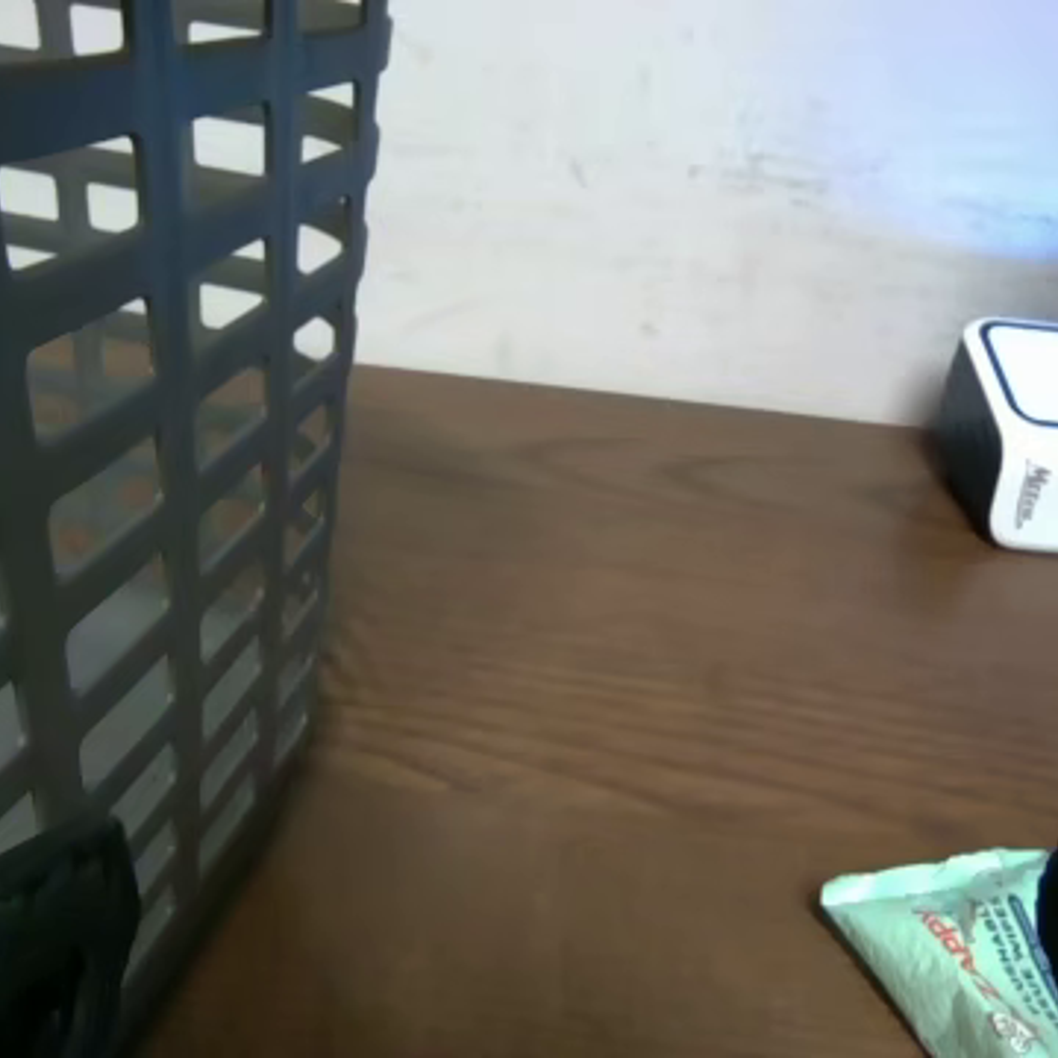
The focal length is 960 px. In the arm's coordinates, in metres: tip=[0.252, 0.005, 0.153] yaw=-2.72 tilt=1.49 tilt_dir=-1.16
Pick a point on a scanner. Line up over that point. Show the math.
Scanner: pixel (1056, 442)
Where the gripper would land: below the image
Offset right in the image ≈ 0.248 m
Offset up in the image ≈ 0.362 m
Image right, in the arm's axes = (cos(yaw), sin(yaw)) = (cos(-2.72), sin(-2.72)) = (-0.912, -0.409)
Image up, in the arm's axes = (-sin(yaw), cos(yaw)) = (0.409, -0.912)
Move = offset right × image right + offset up × image up = 0.248 × (-0.912, -0.409) + 0.362 × (0.409, -0.912) = (-0.078, -0.432) m
Goal = tip + move = (0.252, 0.005) + (-0.078, -0.432) = (0.174, -0.427) m
Distance to move = √((-0.078)² + (-0.432)²) = 0.439 m
Lined up before moving (within 0.02 m)? 0.439 ≥ 0.02, so no
